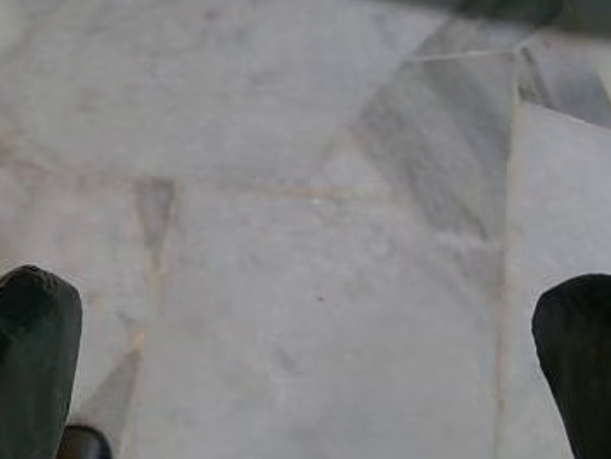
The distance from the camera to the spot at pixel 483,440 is 71.3 centimeters.
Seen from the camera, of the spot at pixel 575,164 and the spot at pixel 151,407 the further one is the spot at pixel 575,164.
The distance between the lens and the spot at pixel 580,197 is 78.0 centimeters.
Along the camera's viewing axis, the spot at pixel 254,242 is 69.8 centimeters out.
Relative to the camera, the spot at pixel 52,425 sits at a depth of 8.8 centimeters.
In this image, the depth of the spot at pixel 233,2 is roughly 73.4 centimeters.
